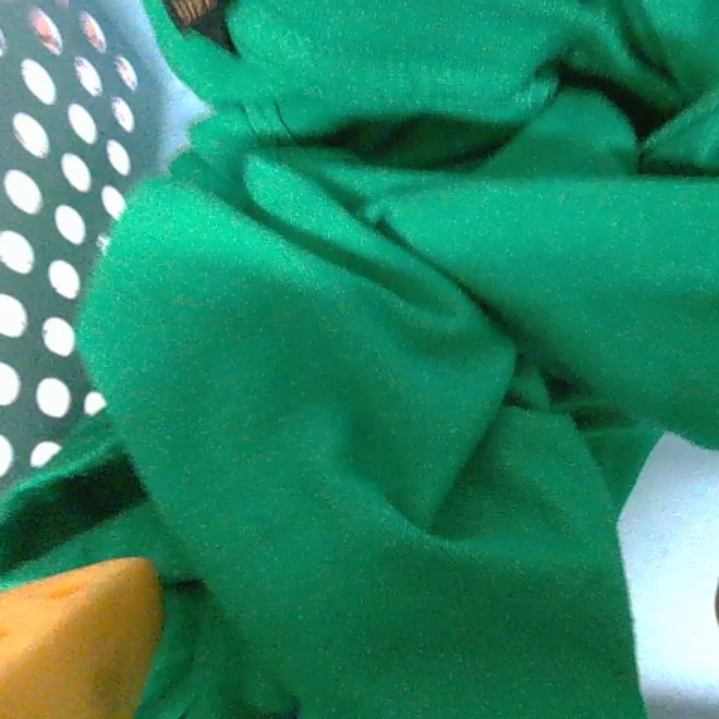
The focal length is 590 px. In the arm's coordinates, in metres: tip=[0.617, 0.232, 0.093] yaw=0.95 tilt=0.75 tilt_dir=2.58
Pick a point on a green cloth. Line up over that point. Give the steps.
Green cloth: pixel (466, 247)
Spot straight below the gripper: (440, 581)
Error right in the picture ≈ 0.006 m
Error up in the picture ≈ 0.048 m
Picture right, in the arm's axes = (cos(yaw), sin(yaw)) = (cos(0.95), sin(0.95)) = (0.582, 0.813)
Picture up, in the arm's axes = (-sin(yaw), cos(yaw)) = (-0.813, 0.582)
Move = error right · picture right + error up · picture up = 0.006 · (0.582, 0.813) + 0.048 · (-0.813, 0.582) = (-0.036, 0.033) m
New position = tip + move = (0.617, 0.232) + (-0.036, 0.033) = (0.581, 0.265) m
Length of the move = √((-0.036)² + 0.033²) = 0.049 m
Lined up already (within 0.02 m)? 0.049 ≥ 0.02, so no
